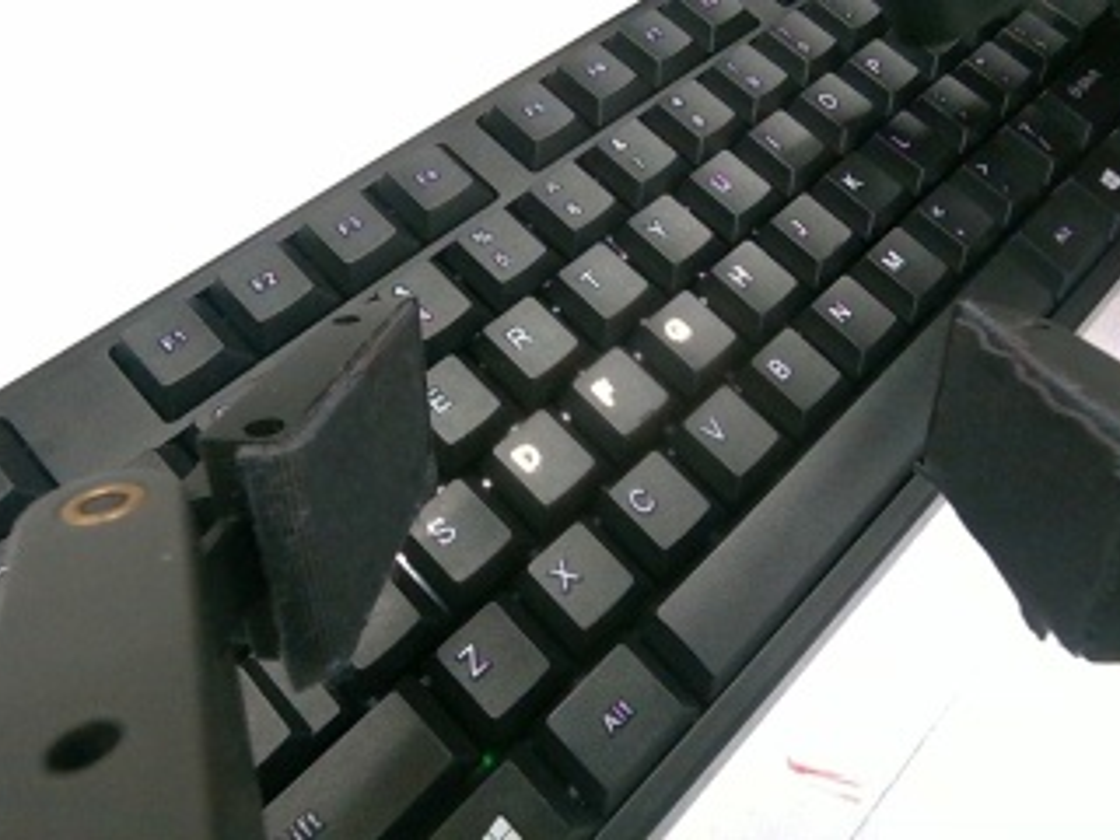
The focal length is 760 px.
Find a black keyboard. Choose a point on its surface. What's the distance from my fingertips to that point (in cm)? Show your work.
Where the fingertips would meet: pixel (663, 386), depth ≈ 10.8 cm
Black keyboard: pixel (687, 232), depth ≈ 15.4 cm
Ahead = object depth - fingertip depth = 15.4 - 10.8 = 4.6 cm
Right of the fingertips ≈ 0.7 cm
Down from the fingertips ≈ -3.3 cm
Total distance = √(ahead² + right² + down²) = √(4.6² + 0.7² + (-3.3)²) = 5.7 cm
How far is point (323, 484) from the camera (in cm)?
7.8
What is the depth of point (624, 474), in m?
0.135
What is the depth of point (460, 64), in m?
0.197
